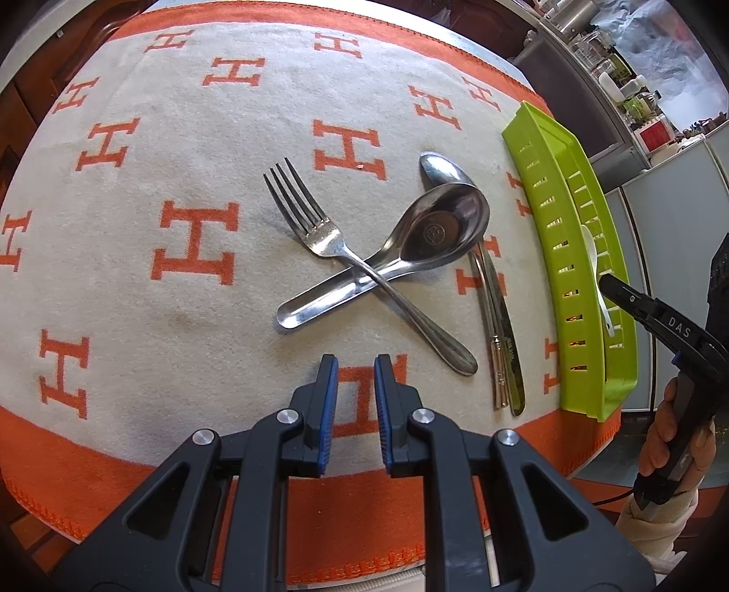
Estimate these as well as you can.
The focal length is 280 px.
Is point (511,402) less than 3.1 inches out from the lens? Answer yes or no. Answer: No.
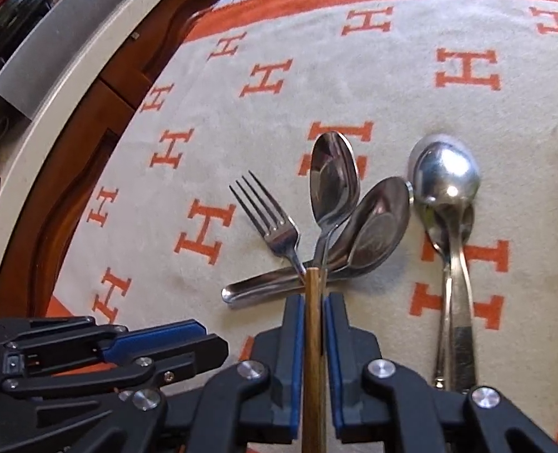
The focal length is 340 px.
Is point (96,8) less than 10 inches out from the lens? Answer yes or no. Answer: No.
